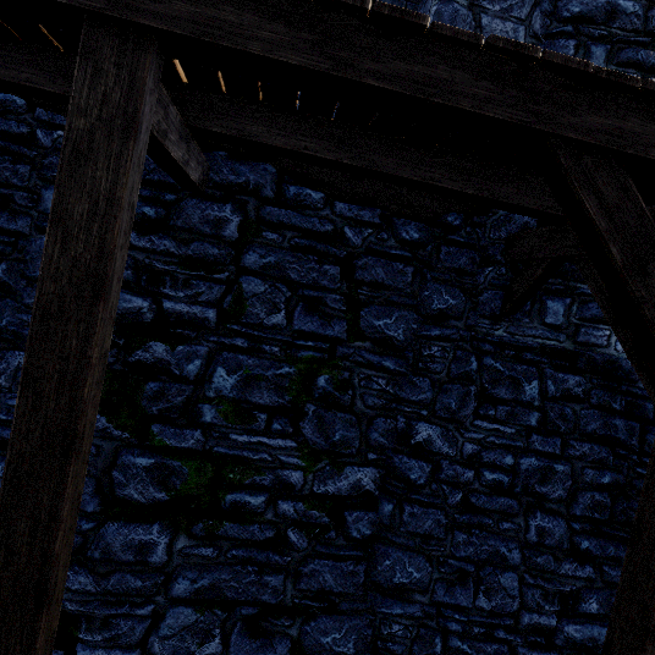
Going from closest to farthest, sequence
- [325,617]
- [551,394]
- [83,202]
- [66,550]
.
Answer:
[83,202] < [66,550] < [325,617] < [551,394]

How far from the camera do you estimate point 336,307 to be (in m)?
4.58

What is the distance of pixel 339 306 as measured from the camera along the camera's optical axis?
15.0ft

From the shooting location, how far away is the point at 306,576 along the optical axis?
14.4ft

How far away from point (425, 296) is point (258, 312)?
203cm

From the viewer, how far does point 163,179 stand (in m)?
4.16

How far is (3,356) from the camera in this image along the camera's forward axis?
393 cm

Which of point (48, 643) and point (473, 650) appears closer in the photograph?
point (48, 643)

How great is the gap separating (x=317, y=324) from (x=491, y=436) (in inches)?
95.1

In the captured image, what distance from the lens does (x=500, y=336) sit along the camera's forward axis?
4.69m

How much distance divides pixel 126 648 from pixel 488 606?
12.4 feet

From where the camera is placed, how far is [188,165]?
3.42 metres

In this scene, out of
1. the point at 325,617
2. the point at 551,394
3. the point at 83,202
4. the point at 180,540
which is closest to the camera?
the point at 83,202

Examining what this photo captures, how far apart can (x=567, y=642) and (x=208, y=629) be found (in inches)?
153

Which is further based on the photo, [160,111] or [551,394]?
[551,394]

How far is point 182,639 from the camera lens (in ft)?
13.4

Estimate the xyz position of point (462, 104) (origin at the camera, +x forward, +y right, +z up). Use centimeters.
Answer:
(208, 73, 121)

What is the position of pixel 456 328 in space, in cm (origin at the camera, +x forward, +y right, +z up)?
(482, 156, 1)

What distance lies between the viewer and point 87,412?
2.14 meters

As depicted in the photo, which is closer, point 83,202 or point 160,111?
point 83,202

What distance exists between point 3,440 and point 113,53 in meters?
3.86

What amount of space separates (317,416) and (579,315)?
316 cm

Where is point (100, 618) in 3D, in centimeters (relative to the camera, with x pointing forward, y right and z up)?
(392, -221, -283)
